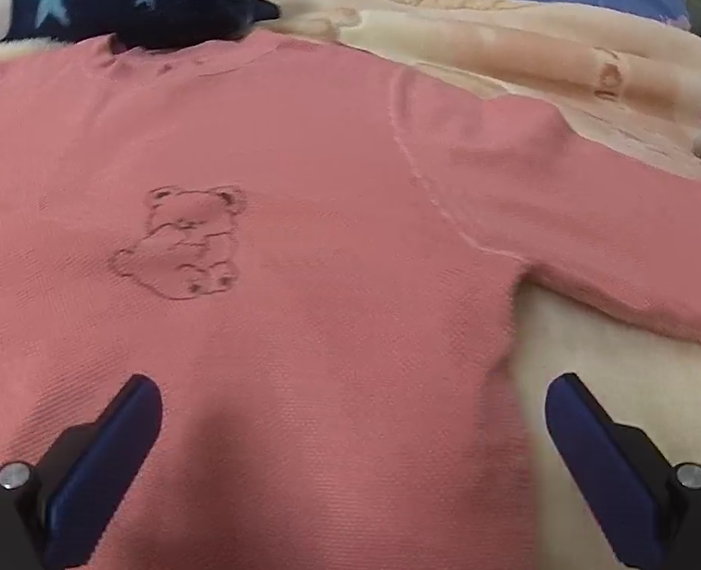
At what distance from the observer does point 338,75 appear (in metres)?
0.25

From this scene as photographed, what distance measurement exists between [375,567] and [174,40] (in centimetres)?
33.5

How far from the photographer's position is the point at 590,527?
0.11 meters

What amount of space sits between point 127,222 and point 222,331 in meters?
0.07

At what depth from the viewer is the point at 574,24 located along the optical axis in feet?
1.46

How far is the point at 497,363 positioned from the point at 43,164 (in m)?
0.22

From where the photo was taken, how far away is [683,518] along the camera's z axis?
0.06 meters

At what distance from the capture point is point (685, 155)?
0.30 m

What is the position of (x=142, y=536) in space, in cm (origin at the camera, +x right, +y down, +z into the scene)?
(-5.6, 7.0, 10.5)

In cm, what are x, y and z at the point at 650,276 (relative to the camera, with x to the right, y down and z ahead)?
(11.9, -0.1, 15.9)

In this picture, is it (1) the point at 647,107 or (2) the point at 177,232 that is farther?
(1) the point at 647,107

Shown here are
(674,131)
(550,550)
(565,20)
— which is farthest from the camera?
(565,20)

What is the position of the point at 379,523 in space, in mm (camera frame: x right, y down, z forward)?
(8, 63, 111)

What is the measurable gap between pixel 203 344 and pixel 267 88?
0.16m

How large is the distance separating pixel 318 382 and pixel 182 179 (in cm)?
11.2

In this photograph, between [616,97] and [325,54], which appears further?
[616,97]

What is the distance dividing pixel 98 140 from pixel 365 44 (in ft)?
0.90

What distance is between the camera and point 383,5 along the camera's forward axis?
443 millimetres

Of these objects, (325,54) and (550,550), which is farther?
(325,54)

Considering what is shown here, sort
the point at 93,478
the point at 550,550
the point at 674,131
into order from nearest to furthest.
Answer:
the point at 93,478, the point at 550,550, the point at 674,131

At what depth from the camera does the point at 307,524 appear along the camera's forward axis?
0.367ft

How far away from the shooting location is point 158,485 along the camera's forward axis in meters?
0.12

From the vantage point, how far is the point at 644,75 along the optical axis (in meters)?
0.41
